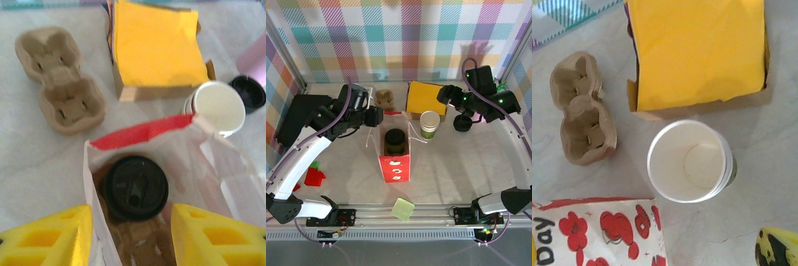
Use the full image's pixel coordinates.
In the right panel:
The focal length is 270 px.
In end-effector terms, how much left/right and up/down until the tool tip points at the napkins at (698,37)? (in cm) Answer in JSON. Positive means left and down. -> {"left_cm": -8.7, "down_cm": -3.3}
In end-effector terms, how much left/right and up/down until the tool tip points at the bag at (602,249)? (in cm) Answer in JSON. Use signs: + is left and down. -> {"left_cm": 4.3, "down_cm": 16.0}
How far should I advance the hand so its fingertips are level with the bag at (602,249)? (in cm) Answer in JSON. -> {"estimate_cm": 14.0}
how far the cardboard cup carrier at (582,110) from gripper fingers
(in cm) Answer in JSON. -> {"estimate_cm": 41.4}
I need to line up with the takeout coffee cup at (689,161). How far sideways? (in cm) Answer in JSON. Positive means left. -> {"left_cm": -6.5}
Along the tool's pointing axis, how far past the tip is the napkins at (698,37)? (in cm) Answer in JSON. -> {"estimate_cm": 37.5}
